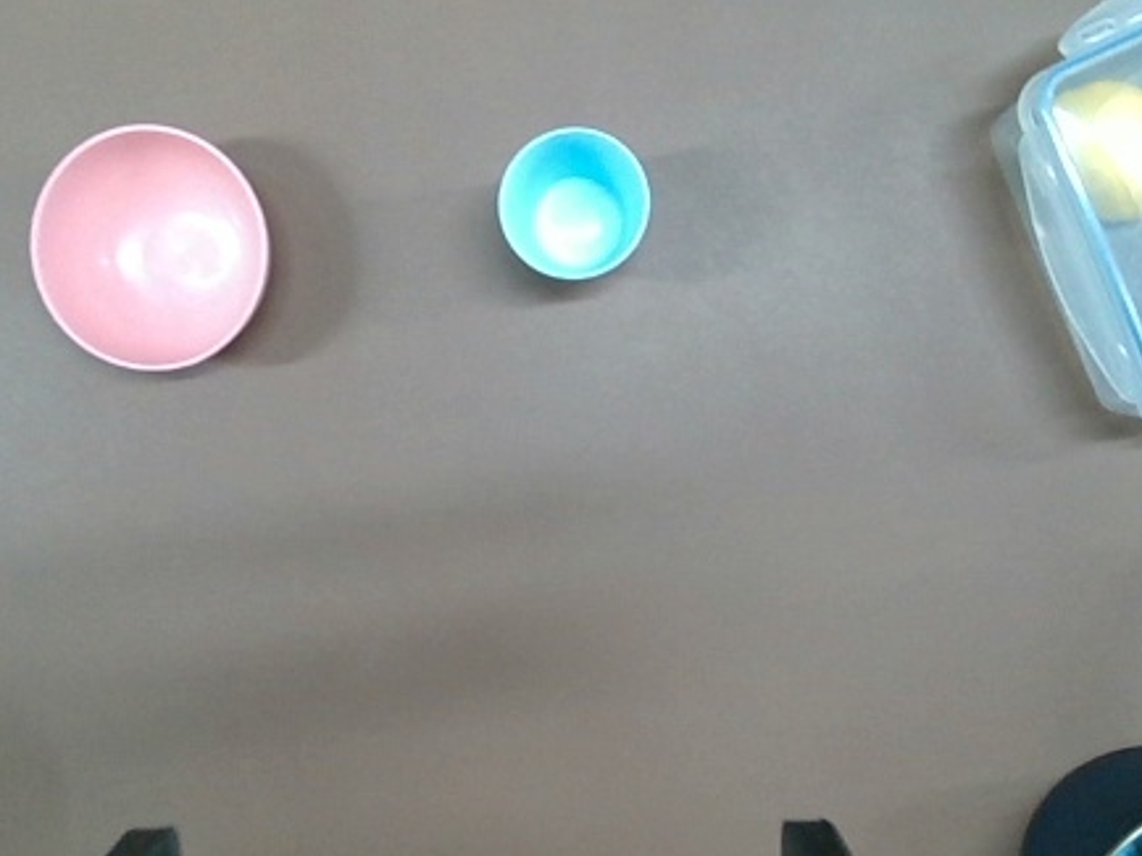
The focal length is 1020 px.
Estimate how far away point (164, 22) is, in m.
0.602
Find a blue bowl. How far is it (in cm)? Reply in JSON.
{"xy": [574, 204], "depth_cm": 59.3}
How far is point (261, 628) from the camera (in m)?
0.638
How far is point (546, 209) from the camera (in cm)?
59.4
